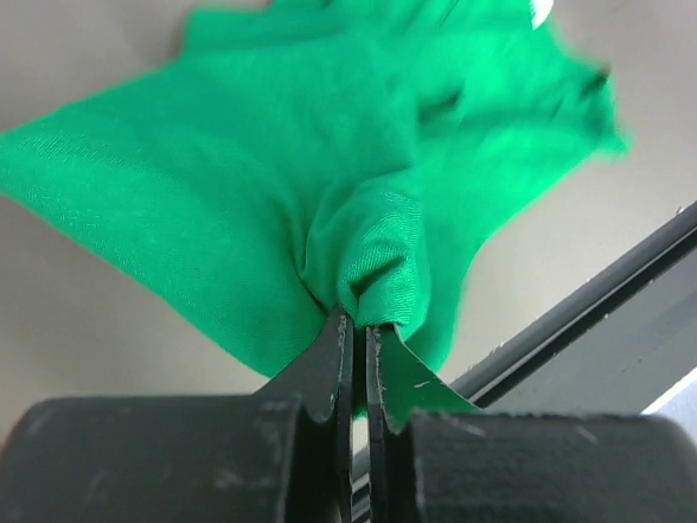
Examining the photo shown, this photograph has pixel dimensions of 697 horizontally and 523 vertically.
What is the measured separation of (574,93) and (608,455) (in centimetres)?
35.6

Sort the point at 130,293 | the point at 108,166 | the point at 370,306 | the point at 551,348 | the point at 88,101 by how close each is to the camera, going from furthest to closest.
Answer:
the point at 551,348, the point at 130,293, the point at 88,101, the point at 108,166, the point at 370,306

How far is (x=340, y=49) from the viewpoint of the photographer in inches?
10.06

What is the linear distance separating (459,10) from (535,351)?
0.893 ft

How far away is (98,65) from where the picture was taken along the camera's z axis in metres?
0.247

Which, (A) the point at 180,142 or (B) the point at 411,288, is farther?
(A) the point at 180,142

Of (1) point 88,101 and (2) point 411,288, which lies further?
(1) point 88,101

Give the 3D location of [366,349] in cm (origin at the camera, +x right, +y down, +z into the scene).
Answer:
(0.4, 2.0, 10.5)

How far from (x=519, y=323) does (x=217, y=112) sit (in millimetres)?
276

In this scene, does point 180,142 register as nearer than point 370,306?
No

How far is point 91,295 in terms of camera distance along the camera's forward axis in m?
0.274

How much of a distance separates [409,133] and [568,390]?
27.5cm

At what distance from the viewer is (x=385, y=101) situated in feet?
0.866

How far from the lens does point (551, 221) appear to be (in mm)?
358

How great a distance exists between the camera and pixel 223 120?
244mm

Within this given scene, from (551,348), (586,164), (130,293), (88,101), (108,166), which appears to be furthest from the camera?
(551,348)

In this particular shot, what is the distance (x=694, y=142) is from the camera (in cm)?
38.2

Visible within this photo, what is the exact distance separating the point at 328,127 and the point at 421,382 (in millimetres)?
196

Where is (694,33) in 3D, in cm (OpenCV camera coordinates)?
(27.3, -18.0, 35.5)

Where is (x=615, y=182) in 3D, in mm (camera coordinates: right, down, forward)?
(217, -64, 367)

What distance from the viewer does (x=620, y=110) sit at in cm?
35.2

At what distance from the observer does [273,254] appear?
8.93 inches

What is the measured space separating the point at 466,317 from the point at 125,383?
0.242 metres
